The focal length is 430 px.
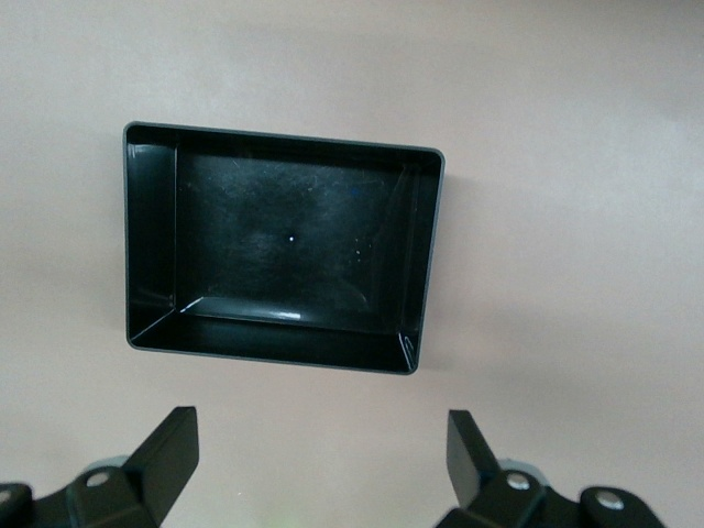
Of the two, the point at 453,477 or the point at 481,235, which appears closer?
the point at 453,477

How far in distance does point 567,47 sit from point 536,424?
0.473m

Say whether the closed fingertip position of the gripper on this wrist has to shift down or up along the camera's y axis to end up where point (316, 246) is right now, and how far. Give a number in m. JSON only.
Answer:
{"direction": "up", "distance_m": 0.083}

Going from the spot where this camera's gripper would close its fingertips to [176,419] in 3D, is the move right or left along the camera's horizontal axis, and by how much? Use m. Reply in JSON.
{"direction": "left", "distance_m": 0.047}

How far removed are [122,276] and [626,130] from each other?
65.1 centimetres

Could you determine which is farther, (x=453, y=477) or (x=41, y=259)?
(x=41, y=259)

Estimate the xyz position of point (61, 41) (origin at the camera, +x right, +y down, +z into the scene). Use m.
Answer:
(-0.346, -0.265, 0.497)

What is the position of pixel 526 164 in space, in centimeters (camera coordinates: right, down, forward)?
(20.6, -12.2, 51.0)

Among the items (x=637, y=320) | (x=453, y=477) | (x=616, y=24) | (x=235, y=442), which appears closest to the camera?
(x=453, y=477)

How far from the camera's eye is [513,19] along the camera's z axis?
0.481 meters

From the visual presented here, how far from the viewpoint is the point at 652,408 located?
564 mm

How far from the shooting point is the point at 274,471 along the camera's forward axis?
59.6 centimetres

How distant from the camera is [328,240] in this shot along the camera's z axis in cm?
53.3

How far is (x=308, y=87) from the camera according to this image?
1.643 ft

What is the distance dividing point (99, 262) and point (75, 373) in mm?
163

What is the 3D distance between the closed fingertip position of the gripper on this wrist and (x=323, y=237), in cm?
38.1

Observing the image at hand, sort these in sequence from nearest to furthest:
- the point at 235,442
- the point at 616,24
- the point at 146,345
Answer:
the point at 146,345 < the point at 616,24 < the point at 235,442

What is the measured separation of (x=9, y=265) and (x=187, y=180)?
0.268 metres

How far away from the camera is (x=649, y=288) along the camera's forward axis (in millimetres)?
534

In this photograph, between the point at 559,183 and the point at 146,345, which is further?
the point at 559,183

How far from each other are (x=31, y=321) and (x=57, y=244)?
0.115 meters

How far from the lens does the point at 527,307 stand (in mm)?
543

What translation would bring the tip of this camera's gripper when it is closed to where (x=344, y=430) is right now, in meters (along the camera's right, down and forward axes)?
(-0.003, 0.166, 0.418)

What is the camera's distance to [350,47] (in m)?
0.491

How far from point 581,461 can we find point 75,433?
0.706m

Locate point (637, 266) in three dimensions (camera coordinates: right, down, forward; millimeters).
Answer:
(355, 1, 529)

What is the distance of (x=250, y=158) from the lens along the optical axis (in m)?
0.514
